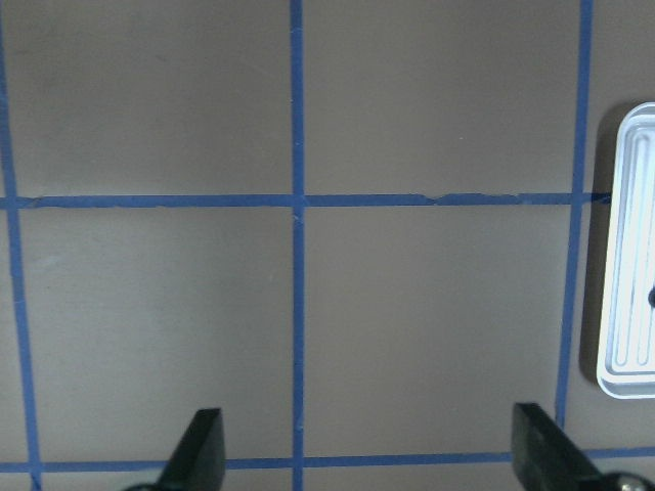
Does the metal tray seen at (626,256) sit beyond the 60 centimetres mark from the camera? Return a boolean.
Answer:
False
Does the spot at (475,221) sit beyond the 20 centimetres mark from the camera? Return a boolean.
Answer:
True
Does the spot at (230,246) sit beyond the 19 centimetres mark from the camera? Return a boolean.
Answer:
True
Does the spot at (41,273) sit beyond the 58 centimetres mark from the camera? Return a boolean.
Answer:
False
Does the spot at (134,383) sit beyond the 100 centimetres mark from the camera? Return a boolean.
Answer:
False
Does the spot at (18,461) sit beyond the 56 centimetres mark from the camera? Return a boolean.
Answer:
False
